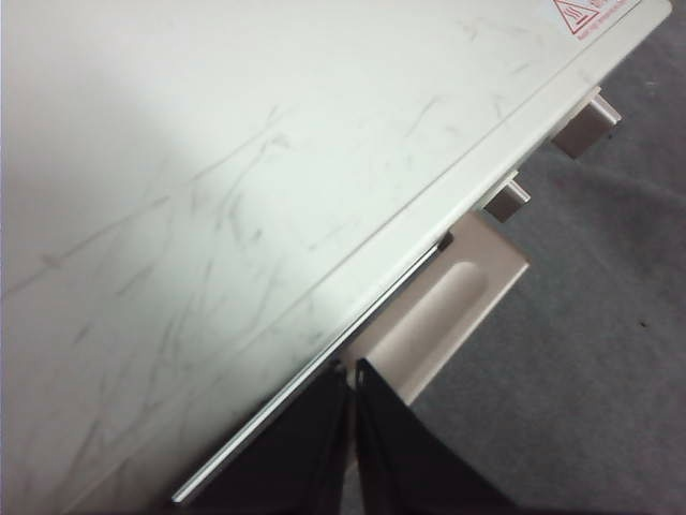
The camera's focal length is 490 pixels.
(1) Checking: how far is the point at (399, 479) from the spot seen at (449, 312), in inches? Reply in plain English.
Solution: About 3.1in, straight-line.
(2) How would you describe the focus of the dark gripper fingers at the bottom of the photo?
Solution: Blurry and out of focus.
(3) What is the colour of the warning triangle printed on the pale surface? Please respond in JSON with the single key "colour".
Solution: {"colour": "red"}
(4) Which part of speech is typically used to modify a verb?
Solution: An adverb is typically used to modify a verb.
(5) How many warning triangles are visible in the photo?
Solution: There is one warning triangle visible.
(6) Estimate depth: the spot seen at (449, 312). [inches] Reply in plain English.
Solution: Its depth is about 5.7in.
